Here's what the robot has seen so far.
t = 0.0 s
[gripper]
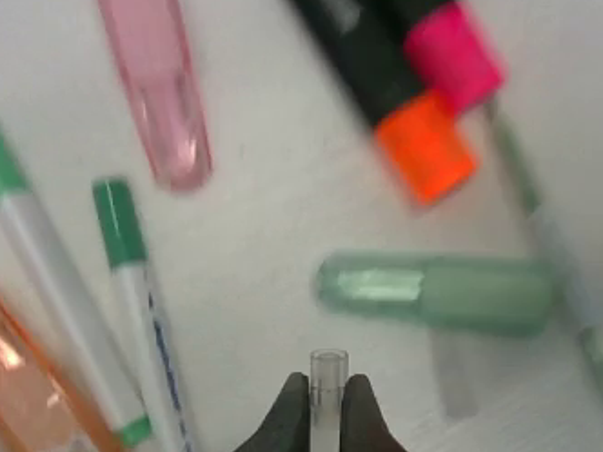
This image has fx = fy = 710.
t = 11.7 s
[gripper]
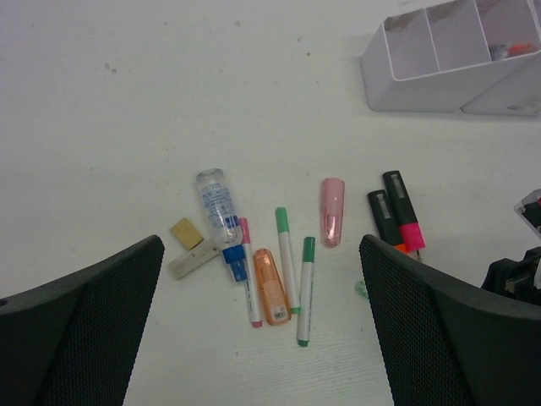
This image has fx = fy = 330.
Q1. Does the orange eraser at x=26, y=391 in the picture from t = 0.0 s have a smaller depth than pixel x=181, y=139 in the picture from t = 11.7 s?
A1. Yep.

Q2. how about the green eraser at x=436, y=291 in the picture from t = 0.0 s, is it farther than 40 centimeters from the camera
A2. Nope.

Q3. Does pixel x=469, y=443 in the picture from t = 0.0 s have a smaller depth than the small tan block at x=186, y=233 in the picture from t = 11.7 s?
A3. Yep.

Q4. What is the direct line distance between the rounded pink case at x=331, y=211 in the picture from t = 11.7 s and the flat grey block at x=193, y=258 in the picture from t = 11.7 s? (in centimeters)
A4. ~17.0 centimeters.

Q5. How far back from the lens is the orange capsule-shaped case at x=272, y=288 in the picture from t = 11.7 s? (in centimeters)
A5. ~36.5 centimeters.

